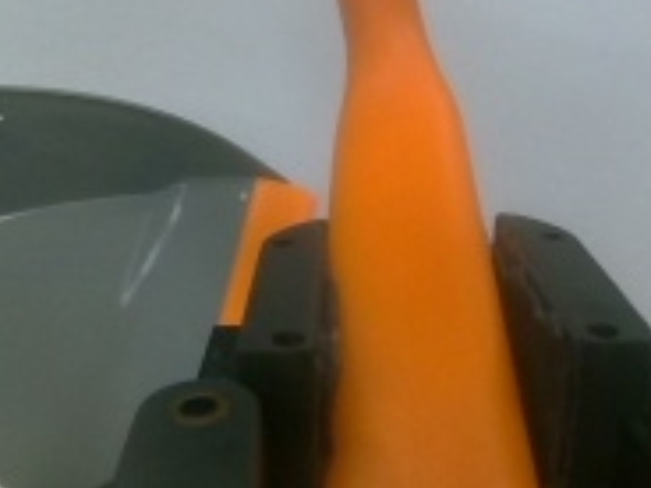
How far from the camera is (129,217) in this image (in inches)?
8.05

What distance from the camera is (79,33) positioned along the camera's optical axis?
284 millimetres

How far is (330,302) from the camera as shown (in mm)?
92

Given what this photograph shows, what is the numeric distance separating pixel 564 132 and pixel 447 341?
0.516 feet

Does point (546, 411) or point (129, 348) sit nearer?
point (546, 411)

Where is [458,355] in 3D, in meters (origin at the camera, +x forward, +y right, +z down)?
(0.086, 0.015, 0.012)

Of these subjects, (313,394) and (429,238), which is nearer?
(313,394)

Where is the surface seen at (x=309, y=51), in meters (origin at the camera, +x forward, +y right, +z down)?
(0.268, -0.005, -0.067)

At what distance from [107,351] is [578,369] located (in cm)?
12.2

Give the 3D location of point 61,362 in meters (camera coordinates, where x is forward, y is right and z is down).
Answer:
(0.169, -0.057, 0.026)

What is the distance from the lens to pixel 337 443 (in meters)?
0.081

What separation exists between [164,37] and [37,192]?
0.094 meters

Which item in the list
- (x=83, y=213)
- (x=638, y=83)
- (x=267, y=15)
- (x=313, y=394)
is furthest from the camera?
(x=267, y=15)

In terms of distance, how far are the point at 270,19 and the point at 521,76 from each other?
9.6cm

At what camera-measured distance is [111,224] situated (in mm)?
202

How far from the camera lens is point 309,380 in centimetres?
7.6

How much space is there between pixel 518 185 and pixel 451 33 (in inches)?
3.44

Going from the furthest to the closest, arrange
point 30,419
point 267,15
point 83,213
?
point 267,15
point 83,213
point 30,419

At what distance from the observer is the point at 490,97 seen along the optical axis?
0.794 feet

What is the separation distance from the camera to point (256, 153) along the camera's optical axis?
0.737 ft

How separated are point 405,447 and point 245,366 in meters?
0.018

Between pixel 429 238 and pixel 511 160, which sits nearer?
pixel 429 238

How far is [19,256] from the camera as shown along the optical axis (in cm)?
19.5
